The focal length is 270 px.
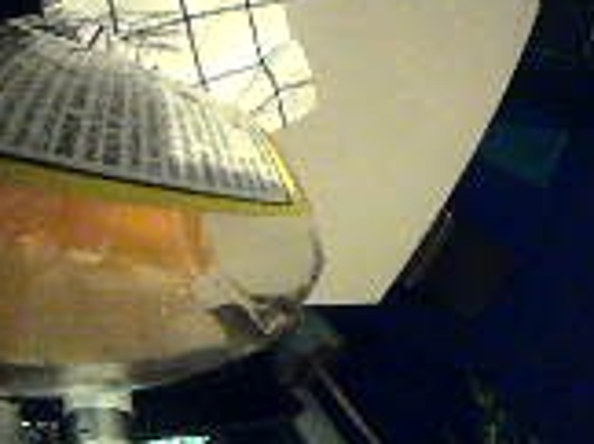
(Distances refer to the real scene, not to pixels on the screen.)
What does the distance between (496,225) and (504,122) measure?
553 mm

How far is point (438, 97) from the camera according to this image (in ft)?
1.203

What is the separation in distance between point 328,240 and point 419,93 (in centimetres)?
25.4

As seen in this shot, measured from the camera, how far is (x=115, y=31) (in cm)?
16.0

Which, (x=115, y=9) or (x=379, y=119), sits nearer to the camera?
(x=115, y=9)

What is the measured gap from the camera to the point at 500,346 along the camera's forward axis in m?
1.081

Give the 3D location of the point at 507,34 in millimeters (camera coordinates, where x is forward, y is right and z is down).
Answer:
(373, 414, -368)

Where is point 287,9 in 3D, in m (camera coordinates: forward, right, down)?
(0.221, -0.012, -0.205)

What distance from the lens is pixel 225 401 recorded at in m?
2.253

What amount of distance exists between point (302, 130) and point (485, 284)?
5.343 feet

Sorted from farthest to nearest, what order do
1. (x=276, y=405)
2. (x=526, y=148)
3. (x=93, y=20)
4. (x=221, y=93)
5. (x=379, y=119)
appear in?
(x=276, y=405), (x=526, y=148), (x=379, y=119), (x=221, y=93), (x=93, y=20)

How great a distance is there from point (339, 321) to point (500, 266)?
127.8 cm

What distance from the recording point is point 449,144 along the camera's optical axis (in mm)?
434

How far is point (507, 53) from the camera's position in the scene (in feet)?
1.306

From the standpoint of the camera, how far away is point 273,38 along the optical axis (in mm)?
220

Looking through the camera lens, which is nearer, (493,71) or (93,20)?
(93,20)

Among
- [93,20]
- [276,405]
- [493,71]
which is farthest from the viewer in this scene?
[276,405]

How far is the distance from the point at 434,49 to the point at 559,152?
3.817ft

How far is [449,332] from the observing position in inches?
53.54

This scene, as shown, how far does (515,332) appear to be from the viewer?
1.028m

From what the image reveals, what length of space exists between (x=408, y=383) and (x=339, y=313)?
0.767m

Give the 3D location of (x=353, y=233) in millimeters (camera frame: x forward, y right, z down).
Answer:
(420, 88, 17)

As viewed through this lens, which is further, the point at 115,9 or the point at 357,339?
the point at 357,339
